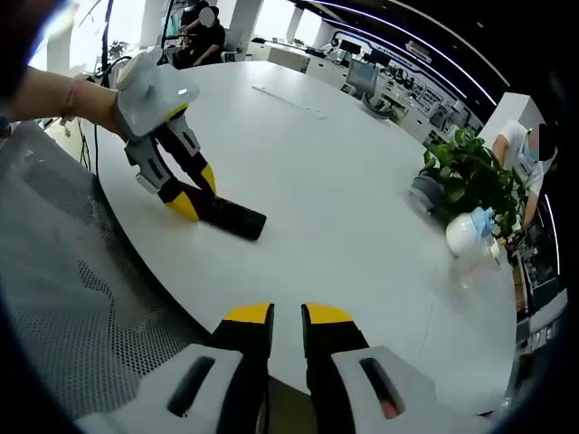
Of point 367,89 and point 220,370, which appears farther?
point 367,89

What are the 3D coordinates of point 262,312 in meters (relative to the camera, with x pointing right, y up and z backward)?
(-0.013, -0.050, -0.092)

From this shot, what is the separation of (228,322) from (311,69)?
3072mm

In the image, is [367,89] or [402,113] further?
[402,113]

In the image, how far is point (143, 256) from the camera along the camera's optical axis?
187 millimetres

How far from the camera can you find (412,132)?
76.90 inches

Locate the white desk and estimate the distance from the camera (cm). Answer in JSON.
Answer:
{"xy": [344, 208], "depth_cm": 32.7}

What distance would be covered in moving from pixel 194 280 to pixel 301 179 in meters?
0.24

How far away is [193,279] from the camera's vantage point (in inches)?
7.66

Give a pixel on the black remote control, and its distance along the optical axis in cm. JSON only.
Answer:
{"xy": [231, 218], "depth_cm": 24.0}

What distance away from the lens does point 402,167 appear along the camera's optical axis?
0.51 m

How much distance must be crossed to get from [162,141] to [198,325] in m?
0.22

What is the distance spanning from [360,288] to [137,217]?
0.34 meters

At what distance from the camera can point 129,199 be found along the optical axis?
220 millimetres

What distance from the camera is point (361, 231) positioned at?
307 mm

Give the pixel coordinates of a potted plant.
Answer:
(461, 176)

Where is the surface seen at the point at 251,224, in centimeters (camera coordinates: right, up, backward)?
(-4.7, -0.9, -24.1)

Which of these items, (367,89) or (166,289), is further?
(367,89)

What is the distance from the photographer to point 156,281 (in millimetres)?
178

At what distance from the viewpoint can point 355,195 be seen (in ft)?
1.17
